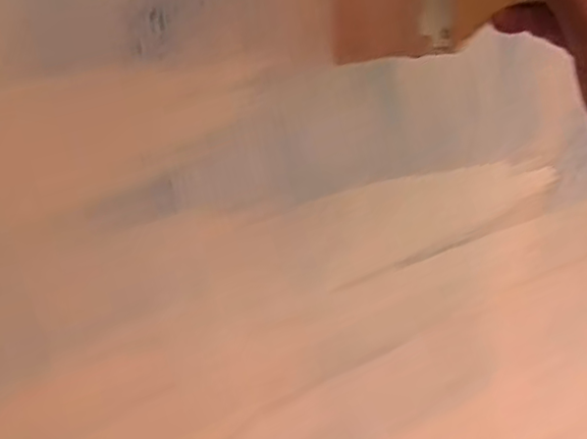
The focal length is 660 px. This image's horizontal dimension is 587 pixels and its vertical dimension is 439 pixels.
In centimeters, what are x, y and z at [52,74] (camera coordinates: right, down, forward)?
(-12.9, -7.7, 35.5)

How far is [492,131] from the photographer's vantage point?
0.577 metres

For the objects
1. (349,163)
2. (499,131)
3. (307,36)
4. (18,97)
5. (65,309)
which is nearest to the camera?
(18,97)

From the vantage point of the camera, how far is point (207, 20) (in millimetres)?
394

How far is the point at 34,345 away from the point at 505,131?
0.422 metres

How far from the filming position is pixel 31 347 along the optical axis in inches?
15.17

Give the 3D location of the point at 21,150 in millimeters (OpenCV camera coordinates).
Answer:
(-147, -37, 357)

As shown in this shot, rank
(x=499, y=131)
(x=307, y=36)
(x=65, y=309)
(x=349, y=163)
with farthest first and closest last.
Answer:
(x=499, y=131) → (x=349, y=163) → (x=307, y=36) → (x=65, y=309)

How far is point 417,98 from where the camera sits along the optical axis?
1.659 feet

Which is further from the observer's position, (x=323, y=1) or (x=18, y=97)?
(x=323, y=1)

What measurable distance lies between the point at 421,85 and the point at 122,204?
0.796ft

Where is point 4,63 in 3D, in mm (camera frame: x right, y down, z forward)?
(-148, -80, 341)

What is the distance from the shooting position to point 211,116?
416 millimetres

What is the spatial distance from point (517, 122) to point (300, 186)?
0.228 metres

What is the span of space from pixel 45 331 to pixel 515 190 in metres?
0.442

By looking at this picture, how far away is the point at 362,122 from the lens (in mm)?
486

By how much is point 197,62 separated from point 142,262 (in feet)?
0.418

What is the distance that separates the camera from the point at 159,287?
1.389ft

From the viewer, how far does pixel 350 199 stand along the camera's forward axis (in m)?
0.508

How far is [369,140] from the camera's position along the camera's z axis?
1.631 ft

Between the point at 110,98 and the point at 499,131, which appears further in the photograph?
the point at 499,131

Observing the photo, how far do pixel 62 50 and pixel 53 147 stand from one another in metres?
0.052
